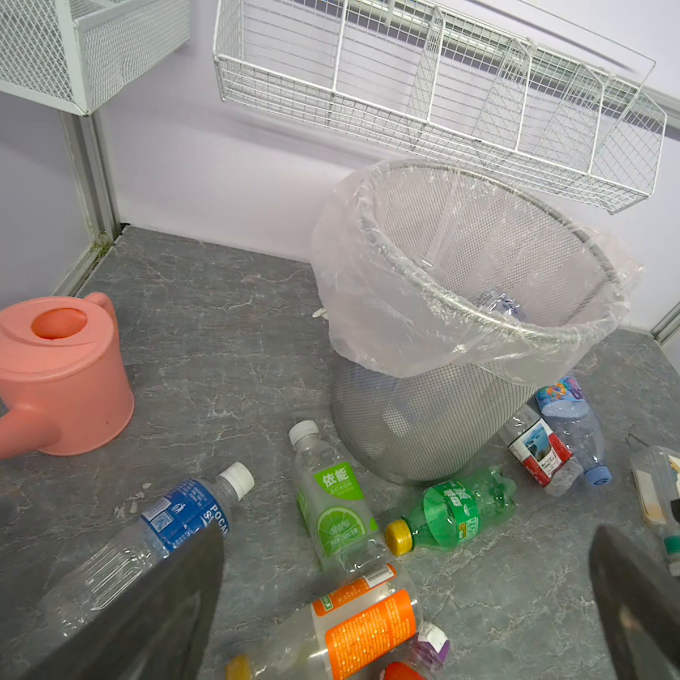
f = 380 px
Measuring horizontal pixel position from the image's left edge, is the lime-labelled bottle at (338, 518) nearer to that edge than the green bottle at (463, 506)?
Yes.
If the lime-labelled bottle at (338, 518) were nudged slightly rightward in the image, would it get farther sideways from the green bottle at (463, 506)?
No.
